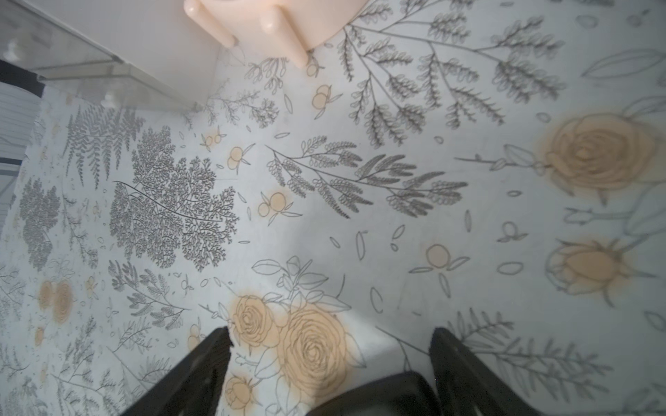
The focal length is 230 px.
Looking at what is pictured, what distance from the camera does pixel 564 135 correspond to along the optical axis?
0.089 m

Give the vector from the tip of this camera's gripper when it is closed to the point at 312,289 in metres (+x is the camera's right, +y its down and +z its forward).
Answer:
(-0.010, -0.010, 0.029)

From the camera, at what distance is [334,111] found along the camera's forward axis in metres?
0.131

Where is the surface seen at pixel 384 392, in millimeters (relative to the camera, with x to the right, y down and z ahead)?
(24, 75, 101)

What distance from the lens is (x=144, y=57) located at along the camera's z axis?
13.7 centimetres

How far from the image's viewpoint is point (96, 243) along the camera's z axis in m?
0.219

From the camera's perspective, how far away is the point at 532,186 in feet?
0.299

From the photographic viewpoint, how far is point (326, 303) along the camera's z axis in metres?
0.120

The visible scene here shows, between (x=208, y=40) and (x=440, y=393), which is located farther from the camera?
(x=208, y=40)

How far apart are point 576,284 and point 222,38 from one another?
8.80 inches

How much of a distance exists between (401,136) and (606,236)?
0.266 ft

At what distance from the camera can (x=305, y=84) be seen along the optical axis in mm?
142

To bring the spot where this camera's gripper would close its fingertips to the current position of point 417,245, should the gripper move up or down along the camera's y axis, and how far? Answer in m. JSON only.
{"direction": "up", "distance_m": 0.035}

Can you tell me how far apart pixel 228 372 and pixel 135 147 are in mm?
196

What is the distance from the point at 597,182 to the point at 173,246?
23.4 centimetres

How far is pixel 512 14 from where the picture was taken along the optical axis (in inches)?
3.96

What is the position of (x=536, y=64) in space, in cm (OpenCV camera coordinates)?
(8.5, -5.5, 9.5)

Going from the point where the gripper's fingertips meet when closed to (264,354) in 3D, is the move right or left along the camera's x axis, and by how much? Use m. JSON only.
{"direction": "left", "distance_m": 0.037}

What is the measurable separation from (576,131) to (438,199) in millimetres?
53

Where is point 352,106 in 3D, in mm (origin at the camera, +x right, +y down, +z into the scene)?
(12, -52, 127)

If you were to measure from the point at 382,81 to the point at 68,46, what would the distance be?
174 millimetres

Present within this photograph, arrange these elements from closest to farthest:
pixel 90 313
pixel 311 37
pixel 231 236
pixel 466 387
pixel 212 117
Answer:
pixel 466 387 < pixel 311 37 < pixel 231 236 < pixel 212 117 < pixel 90 313

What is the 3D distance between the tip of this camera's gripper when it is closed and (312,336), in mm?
30

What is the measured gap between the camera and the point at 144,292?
182mm

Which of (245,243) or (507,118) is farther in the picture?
(245,243)

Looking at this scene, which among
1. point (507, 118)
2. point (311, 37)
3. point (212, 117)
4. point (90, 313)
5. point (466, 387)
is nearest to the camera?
point (466, 387)
